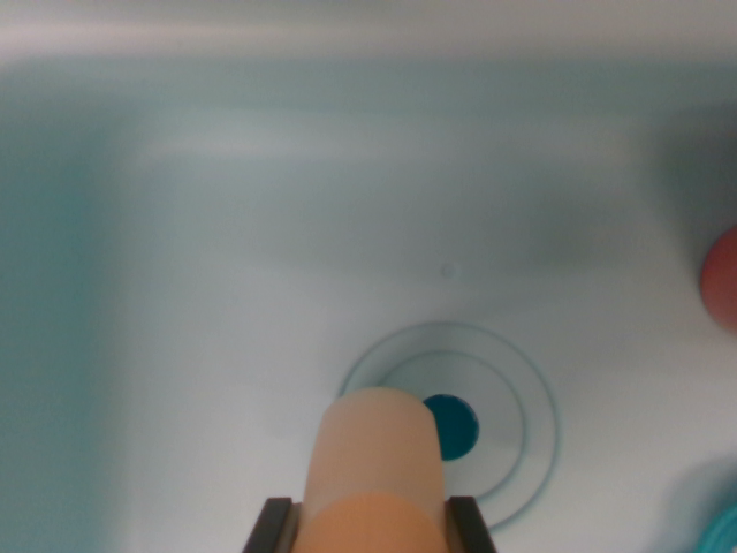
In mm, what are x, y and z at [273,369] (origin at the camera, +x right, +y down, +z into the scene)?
(-27, 23, 192)

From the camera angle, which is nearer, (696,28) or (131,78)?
(696,28)

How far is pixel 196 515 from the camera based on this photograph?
199 millimetres

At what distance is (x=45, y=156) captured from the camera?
15.5cm

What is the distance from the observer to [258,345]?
0.627 ft

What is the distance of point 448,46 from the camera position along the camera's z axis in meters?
0.12

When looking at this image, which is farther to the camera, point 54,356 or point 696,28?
point 54,356

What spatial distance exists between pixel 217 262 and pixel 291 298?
0.02 meters

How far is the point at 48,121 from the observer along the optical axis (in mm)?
149

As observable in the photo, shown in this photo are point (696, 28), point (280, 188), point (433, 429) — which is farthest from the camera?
point (280, 188)

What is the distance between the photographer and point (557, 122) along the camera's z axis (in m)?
0.17

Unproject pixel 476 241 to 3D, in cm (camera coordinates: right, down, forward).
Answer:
(2.7, -1.1, 18.2)

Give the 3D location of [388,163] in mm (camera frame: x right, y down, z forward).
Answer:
(4, -31, 181)

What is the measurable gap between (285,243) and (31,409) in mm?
72

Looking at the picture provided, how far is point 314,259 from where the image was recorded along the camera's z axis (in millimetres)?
186

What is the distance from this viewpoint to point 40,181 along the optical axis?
15.8cm

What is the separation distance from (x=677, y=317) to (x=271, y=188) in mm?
109

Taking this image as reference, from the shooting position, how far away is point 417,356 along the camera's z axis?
0.19 m

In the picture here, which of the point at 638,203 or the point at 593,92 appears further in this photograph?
the point at 638,203

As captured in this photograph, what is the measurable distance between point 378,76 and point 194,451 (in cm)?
11.9

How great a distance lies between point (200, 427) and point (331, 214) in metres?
0.07

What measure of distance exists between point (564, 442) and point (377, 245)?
0.07m

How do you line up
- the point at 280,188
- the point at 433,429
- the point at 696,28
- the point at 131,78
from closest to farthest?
1. the point at 696,28
2. the point at 131,78
3. the point at 433,429
4. the point at 280,188
